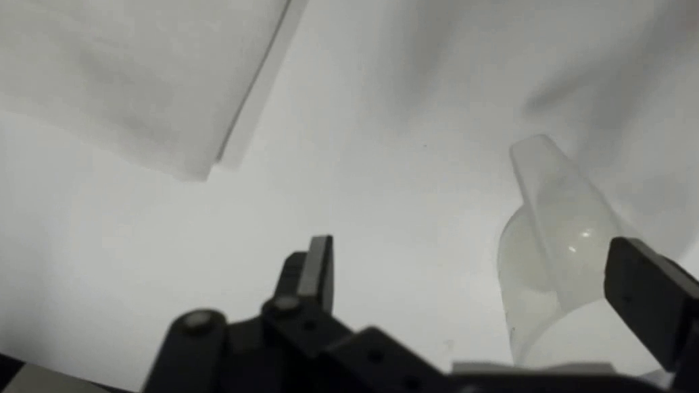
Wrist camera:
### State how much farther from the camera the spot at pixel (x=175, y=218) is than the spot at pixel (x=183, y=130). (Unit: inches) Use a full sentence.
The spot at pixel (x=175, y=218) is more remote from the camera than the spot at pixel (x=183, y=130) by 1.7 inches.

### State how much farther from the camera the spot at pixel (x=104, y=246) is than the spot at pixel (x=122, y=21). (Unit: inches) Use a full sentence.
The spot at pixel (x=104, y=246) is more remote from the camera than the spot at pixel (x=122, y=21) by 3.0 inches.

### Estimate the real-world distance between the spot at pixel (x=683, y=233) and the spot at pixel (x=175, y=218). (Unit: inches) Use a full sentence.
In the real scene, the spot at pixel (x=683, y=233) and the spot at pixel (x=175, y=218) are separated by 10.9 inches, point to point.

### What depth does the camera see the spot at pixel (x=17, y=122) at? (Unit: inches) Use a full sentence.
The photo places the spot at pixel (x=17, y=122) at a depth of 10.1 inches.

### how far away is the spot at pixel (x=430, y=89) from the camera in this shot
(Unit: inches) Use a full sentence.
The spot at pixel (x=430, y=89) appears at a camera distance of 9.1 inches.

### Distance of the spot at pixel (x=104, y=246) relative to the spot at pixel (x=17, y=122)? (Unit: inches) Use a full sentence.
The actual distance between the spot at pixel (x=17, y=122) and the spot at pixel (x=104, y=246) is close to 3.1 inches.

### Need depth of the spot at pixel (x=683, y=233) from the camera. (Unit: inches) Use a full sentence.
From the lens, the spot at pixel (x=683, y=233) is about 10.2 inches away.

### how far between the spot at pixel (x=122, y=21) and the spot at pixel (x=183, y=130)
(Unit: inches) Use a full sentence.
The distance separating the spot at pixel (x=122, y=21) and the spot at pixel (x=183, y=130) is roughly 2.0 inches.

